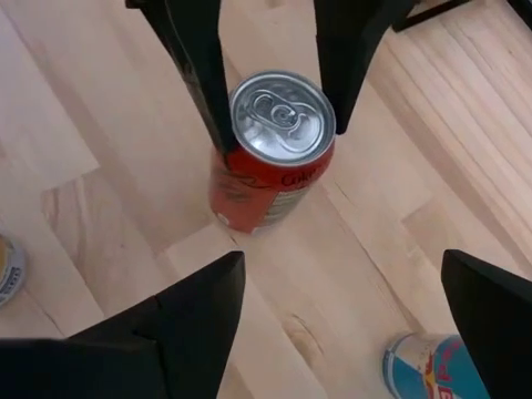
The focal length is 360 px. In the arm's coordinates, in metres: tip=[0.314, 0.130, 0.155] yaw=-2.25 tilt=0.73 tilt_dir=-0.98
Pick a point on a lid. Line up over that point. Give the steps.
Lid: at (280, 109)
Where the gripper would land: (267, 299)
Error right in the image: about -0.014 m (measured parallel to the ground, though from here the point appears right of the landing spot)
Error up in the image: about 0.085 m
Image right, in the arm's axes = (cos(yaw), sin(yaw)) = (cos(-2.25), sin(-2.25)) = (-0.628, -0.778)
Image up, in the arm's axes = (-sin(yaw), cos(yaw)) = (0.778, -0.628)
Move = error right * image right + error up * image up = -0.014 * (-0.628, -0.778) + 0.085 * (0.778, -0.628) = (0.075, -0.042) m
Target = tip + move = (0.314, 0.130) + (0.075, -0.042) = (0.389, 0.088) m
Length of the move = sqrt(0.075^2 + (-0.042)^2) = 0.086 m
Lined up already (within 0.02 m)? 0.086 >= 0.02, so no
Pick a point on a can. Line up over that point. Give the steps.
Can: at (266, 173)
Where the gripper would land: (267, 299)
Error right in the image: about -0.019 m
Error up in the image: about 0.052 m
Image right, in the arm's axes = (cos(yaw), sin(yaw)) = (cos(-2.25), sin(-2.25)) = (-0.628, -0.778)
Image up, in the arm's axes = (-sin(yaw), cos(yaw)) = (0.778, -0.628)
Move = error right * image right + error up * image up = -0.019 * (-0.628, -0.778) + 0.052 * (0.778, -0.628) = (0.052, -0.018) m
Target = tip + move = (0.314, 0.130) + (0.052, -0.018) = (0.366, 0.112) m
Length of the move = sqrt(0.052^2 + (-0.018)^2) = 0.055 m
Lined up already (within 0.02 m)? 0.055 >= 0.02, so no
